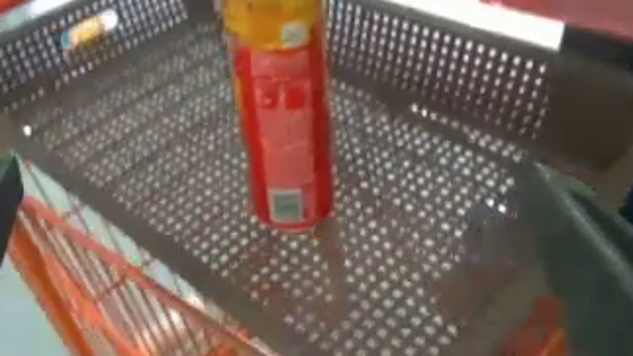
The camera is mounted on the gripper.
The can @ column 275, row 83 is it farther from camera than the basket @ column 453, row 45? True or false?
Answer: False.
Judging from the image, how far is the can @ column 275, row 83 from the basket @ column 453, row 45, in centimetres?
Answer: 24.5
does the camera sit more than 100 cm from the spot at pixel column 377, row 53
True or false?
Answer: False.
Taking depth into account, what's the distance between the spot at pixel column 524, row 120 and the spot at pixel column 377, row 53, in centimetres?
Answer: 15.5
